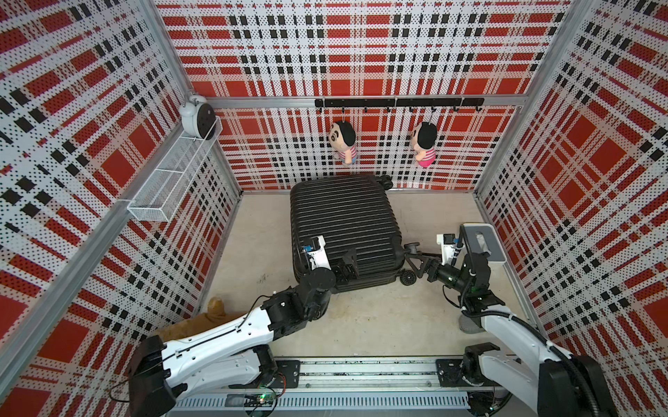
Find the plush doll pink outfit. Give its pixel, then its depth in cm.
(424, 136), 95.7 cm
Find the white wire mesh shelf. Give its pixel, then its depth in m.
(158, 199), 0.697 m
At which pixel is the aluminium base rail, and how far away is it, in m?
(286, 383), 0.730 m
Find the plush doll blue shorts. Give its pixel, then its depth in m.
(343, 135), 0.930 m
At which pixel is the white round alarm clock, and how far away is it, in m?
(199, 119), 0.791 m
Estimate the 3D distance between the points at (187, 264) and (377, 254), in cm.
67.1
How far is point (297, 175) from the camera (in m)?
1.233
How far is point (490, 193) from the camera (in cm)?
120.6
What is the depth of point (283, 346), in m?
0.807
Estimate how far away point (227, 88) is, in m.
0.894
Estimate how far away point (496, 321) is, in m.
0.566
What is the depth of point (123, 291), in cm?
64.5
